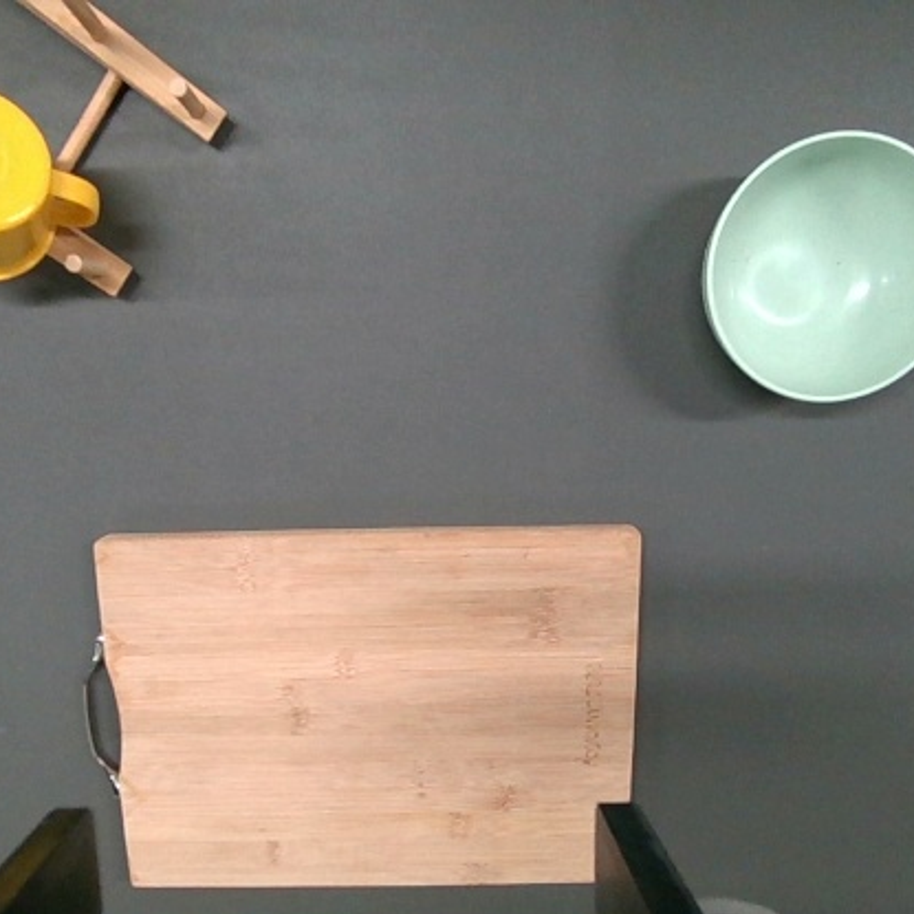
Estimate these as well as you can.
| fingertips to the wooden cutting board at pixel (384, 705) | 375 millimetres. |
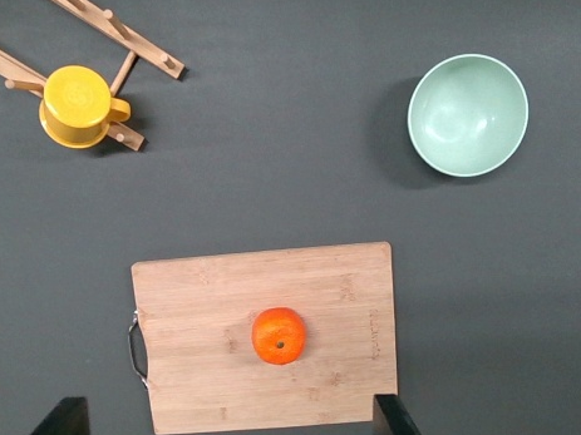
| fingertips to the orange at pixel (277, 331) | 413 millimetres. |
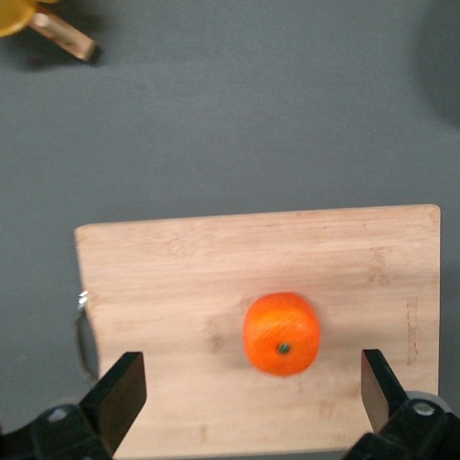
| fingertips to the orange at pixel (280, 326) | 132 millimetres. |
